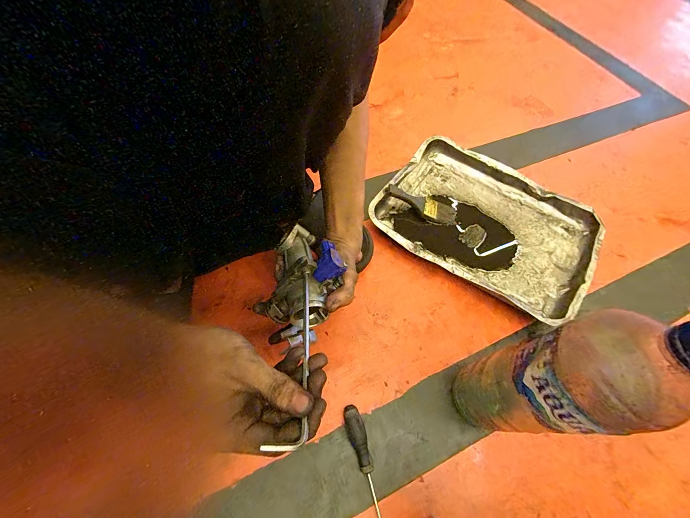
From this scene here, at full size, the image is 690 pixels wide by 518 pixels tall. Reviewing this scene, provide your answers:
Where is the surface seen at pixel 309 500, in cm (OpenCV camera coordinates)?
(-4.4, 29.9, 36.2)

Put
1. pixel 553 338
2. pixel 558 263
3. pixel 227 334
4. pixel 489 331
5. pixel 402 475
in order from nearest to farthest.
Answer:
pixel 227 334 < pixel 553 338 < pixel 402 475 < pixel 489 331 < pixel 558 263

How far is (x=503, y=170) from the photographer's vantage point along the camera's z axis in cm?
61.4

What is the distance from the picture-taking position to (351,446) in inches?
15.70

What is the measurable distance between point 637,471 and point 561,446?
0.100m

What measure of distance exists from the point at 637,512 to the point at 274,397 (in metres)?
0.506

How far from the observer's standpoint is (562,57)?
3.096 feet

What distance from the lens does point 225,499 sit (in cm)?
36.5

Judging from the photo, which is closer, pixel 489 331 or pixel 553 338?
pixel 553 338

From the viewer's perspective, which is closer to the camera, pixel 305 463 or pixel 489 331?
pixel 305 463

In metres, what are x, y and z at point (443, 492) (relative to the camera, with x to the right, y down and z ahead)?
(0.128, 0.302, 0.379)

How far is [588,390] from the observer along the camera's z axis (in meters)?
0.209

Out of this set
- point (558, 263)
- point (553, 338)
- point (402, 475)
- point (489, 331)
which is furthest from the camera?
point (558, 263)

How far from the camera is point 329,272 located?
1.035 feet

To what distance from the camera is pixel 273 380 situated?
21.5cm

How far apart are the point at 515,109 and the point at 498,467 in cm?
85.2

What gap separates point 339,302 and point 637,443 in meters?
0.488

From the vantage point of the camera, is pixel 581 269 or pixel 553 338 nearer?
pixel 553 338

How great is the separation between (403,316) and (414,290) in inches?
2.12

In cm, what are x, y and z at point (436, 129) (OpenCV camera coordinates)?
(23.5, -33.2, 75.2)

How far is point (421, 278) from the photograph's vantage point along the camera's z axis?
0.529 meters

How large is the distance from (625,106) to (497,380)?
1.045 m

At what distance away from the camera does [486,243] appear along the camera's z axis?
58.0 centimetres
